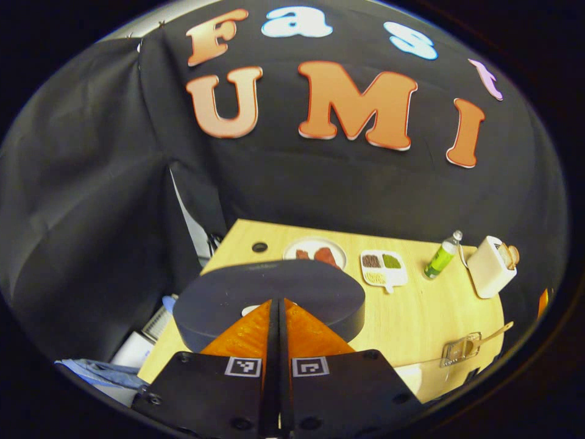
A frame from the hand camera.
Camera distance of the spot at (356, 216)?
(1) 698 mm
(2) 332 mm
Answer: (1) 698 mm
Which is nearest the camera out of the spot at (323, 349) and the spot at (322, 144)?
(1) the spot at (322, 144)
(2) the spot at (323, 349)
Answer: (2) the spot at (323, 349)
Is it the spot at (180, 173) or the spot at (230, 169) that's closer to the camera?
(1) the spot at (230, 169)
(2) the spot at (180, 173)
Answer: (1) the spot at (230, 169)
what is distance of the spot at (241, 344) to the camera
(1) 18 mm
(2) 38 mm
(3) 9 mm
(4) 78 mm
Answer: (4) 78 mm
